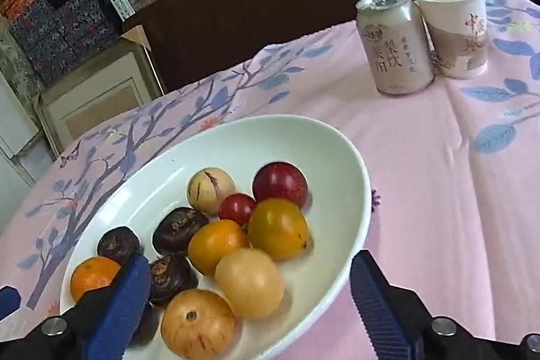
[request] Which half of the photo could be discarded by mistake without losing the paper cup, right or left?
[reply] Left.
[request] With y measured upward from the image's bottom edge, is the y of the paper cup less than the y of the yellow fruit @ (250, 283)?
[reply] No.
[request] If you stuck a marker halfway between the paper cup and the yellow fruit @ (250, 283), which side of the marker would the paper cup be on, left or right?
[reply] Right.
